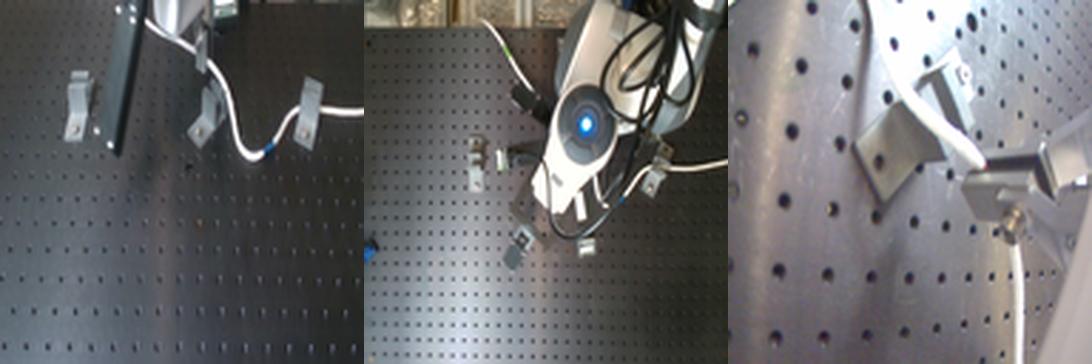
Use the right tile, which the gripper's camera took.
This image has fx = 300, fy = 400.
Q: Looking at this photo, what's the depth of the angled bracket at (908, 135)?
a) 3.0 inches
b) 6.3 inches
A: b
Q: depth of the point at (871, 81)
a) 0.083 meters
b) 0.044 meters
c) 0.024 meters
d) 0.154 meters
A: d
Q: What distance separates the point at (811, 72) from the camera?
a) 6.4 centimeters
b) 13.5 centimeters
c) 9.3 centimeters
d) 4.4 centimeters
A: b
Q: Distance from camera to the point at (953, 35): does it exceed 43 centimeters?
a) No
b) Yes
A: a
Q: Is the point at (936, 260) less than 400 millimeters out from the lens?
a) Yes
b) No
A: a
